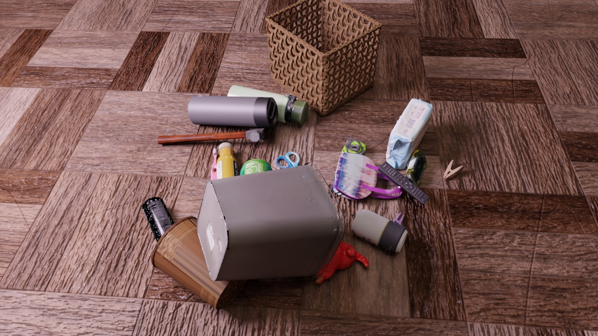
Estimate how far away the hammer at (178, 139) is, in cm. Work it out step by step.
Opposite edges: (157, 137), (263, 135)
Physical span across the line of sight ≈ 28.9 cm
Span in the image = √((263 - 157)² + (137 - 135)²) = 106 px
Focal length ≈ 430 px
Depth = focal length · physical span / span in the image = 430 · 28.9 / 106 = 117.2 cm
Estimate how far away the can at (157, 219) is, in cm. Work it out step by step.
Opposite edges: (148, 199), (163, 234)
Physical span across the line of sight ≈ 9.1 cm
Span in the image = √((163 - 148)² + (234 - 199)²) = 38 px
Depth = focal length · physical span / span in the image = 430 · 9.1 / 38 = 103.0 cm
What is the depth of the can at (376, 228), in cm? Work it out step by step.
Opposite edges: (355, 217), (406, 237)
Physical span across the line of sight ≈ 12.4 cm
Span in the image = √((406 - 355)² + (237 - 217)²) = 55 px
Depth = focal length · physical span / span in the image = 430 · 12.4 / 55 = 96.9 cm
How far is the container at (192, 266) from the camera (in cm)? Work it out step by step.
Opposite edges: (164, 232), (237, 294)
Physical span across the line of sight ≈ 19.9 cm
Span in the image = √((237 - 164)² + (294 - 232)²) = 96 px
Depth = focal length · physical span / span in the image = 430 · 19.9 / 96 = 89.1 cm
